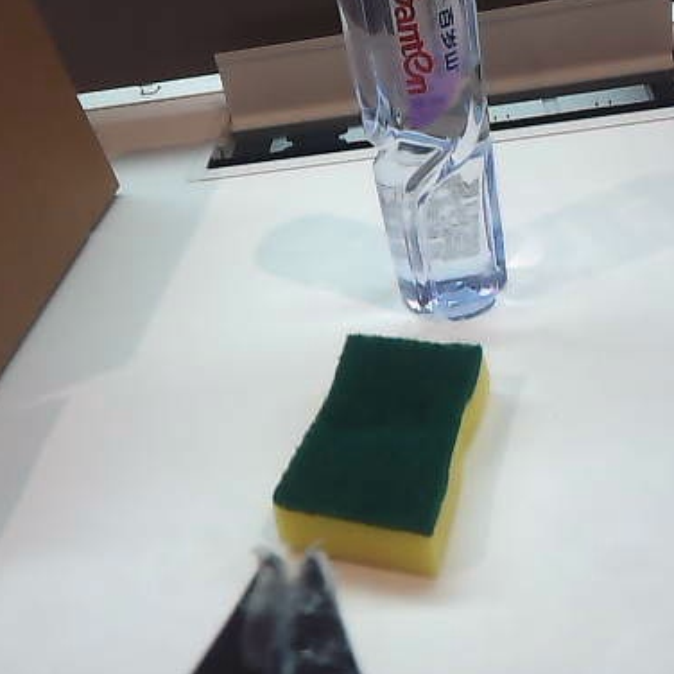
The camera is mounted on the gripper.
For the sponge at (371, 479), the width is 6.9 cm.
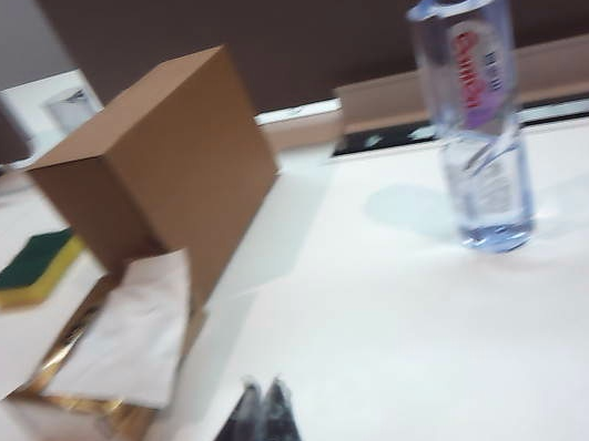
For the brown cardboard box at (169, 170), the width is 23.0 cm.
